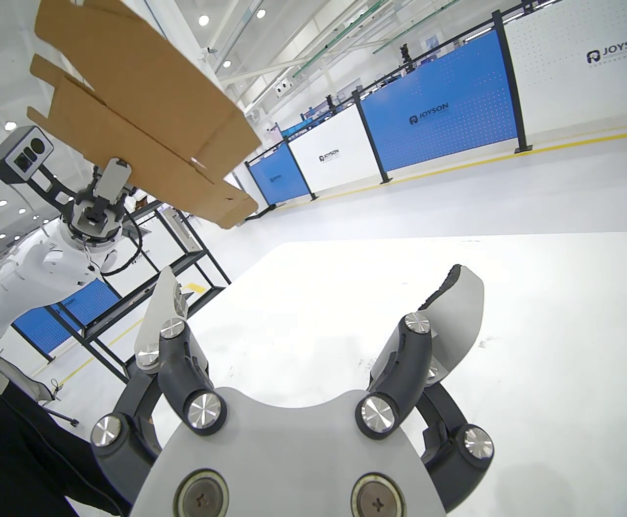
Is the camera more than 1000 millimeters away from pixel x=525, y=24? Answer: yes
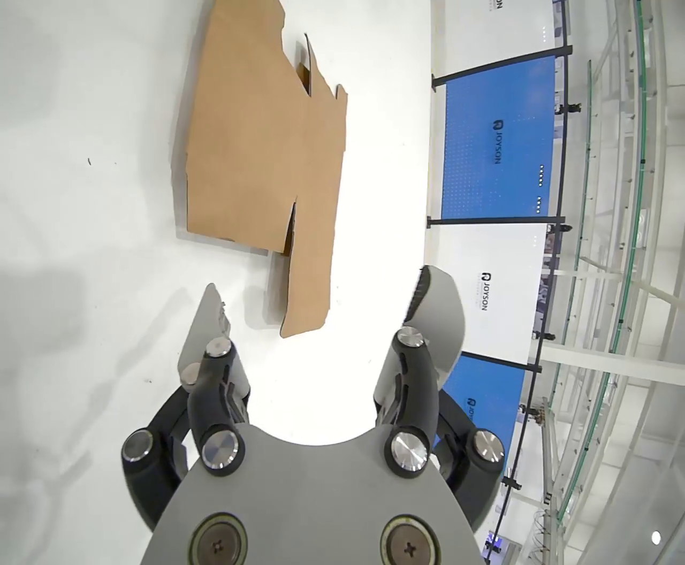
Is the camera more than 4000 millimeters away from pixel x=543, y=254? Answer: no
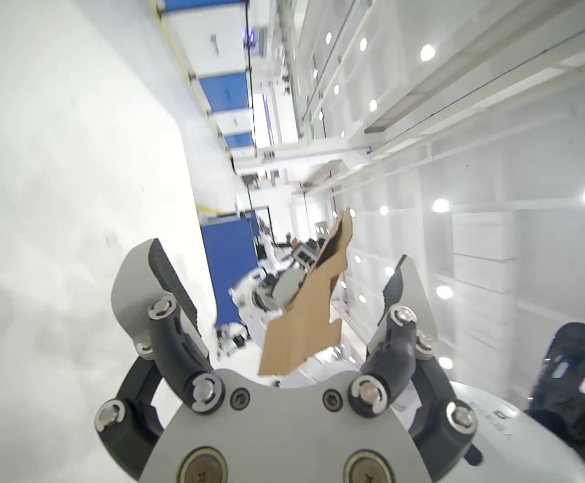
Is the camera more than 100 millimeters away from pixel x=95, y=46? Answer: yes
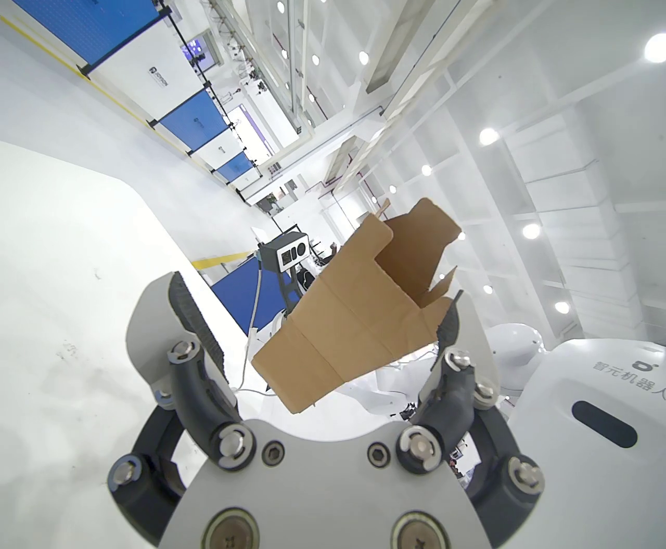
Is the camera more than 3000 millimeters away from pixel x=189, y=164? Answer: yes
